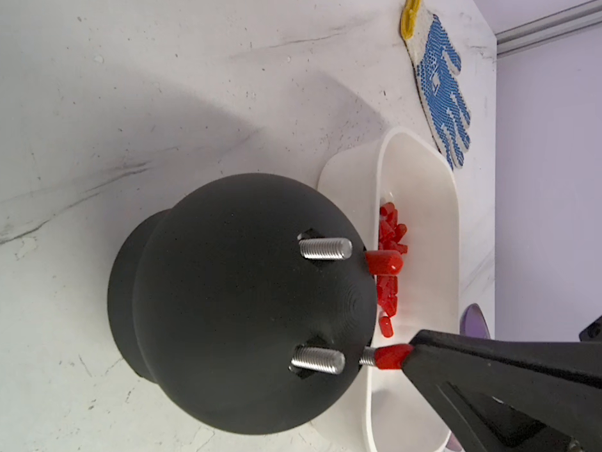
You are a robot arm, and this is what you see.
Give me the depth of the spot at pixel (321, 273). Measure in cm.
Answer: 17.1 centimetres
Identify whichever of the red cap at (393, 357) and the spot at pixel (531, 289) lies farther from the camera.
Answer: the spot at pixel (531, 289)
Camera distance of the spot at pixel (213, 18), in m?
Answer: 0.288 metres
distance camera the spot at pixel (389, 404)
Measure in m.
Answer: 0.416 metres
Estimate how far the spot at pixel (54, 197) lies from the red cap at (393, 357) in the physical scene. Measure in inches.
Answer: 6.7 inches
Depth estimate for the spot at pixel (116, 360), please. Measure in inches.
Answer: 8.6 inches
